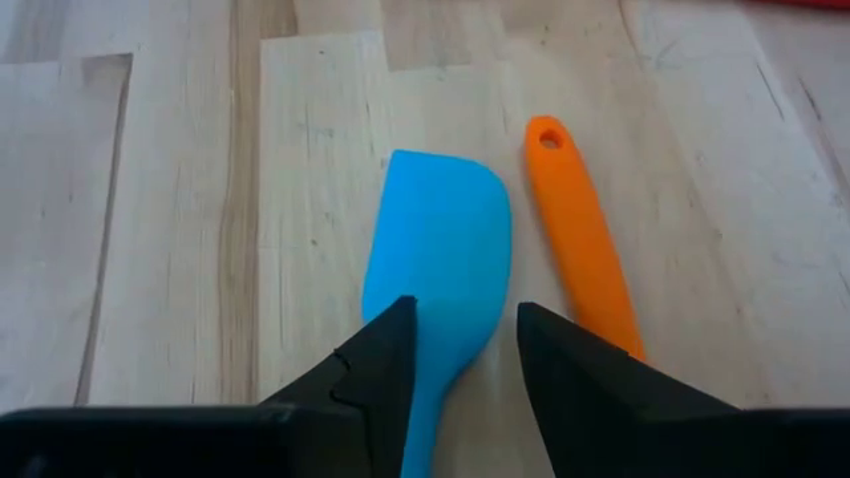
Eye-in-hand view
Does the robot need to move its hand up or down, as its camera sees things, to point at the orange spatula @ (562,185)?
Answer: up
Calculate the gripper-frame translation, excluding approach, that aligns the gripper with the blue spoon.
Answer: left: 0.7 cm; up: 1.5 cm
How much left-right adjustment before the fingers are lined up with the orange spatula?
Answer: right: 2.8 cm
